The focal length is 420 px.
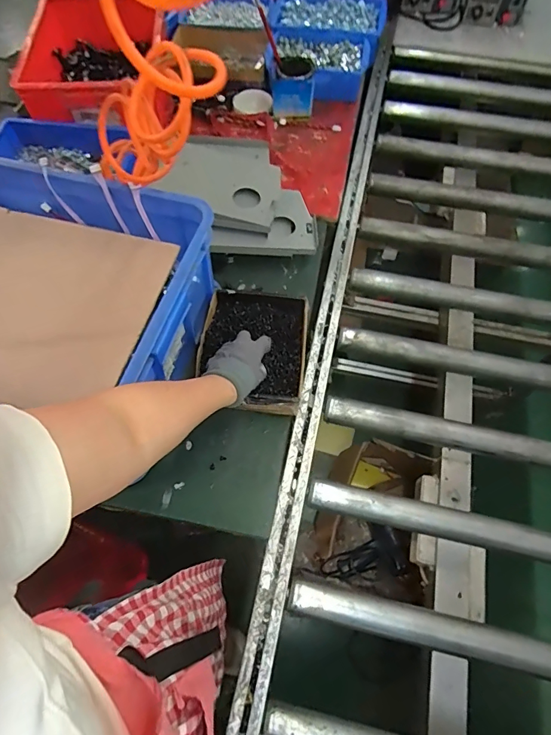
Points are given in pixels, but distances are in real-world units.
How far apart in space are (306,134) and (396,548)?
1.091 m

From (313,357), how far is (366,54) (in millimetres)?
872

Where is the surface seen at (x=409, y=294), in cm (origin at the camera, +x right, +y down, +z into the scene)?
(27.3, -14.9, 85.8)

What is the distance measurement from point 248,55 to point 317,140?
0.365 meters

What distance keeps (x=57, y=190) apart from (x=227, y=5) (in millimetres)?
900

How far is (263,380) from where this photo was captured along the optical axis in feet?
2.213

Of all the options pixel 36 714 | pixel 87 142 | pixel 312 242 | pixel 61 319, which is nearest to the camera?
pixel 36 714

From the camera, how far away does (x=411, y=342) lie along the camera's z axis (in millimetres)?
798

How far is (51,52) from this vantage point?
1.011m

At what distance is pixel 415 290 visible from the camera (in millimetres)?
848

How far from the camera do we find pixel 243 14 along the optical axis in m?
1.192

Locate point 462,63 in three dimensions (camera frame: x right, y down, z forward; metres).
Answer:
(0.573, -0.932, 1.290)

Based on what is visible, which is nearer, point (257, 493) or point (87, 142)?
point (257, 493)

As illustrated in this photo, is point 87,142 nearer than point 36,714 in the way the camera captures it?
No

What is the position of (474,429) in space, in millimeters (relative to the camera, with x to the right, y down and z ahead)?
(334, 104, 708)

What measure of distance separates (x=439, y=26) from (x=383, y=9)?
253 mm

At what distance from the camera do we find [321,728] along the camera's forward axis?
534 mm

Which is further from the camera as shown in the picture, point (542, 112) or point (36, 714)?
point (542, 112)

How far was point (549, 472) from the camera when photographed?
1.355 metres

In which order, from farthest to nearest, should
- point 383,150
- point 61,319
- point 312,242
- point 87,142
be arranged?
point 383,150, point 87,142, point 312,242, point 61,319

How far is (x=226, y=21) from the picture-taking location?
1.209 meters

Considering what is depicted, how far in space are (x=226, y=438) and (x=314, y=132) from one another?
787 mm

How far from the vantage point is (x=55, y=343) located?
2.417ft
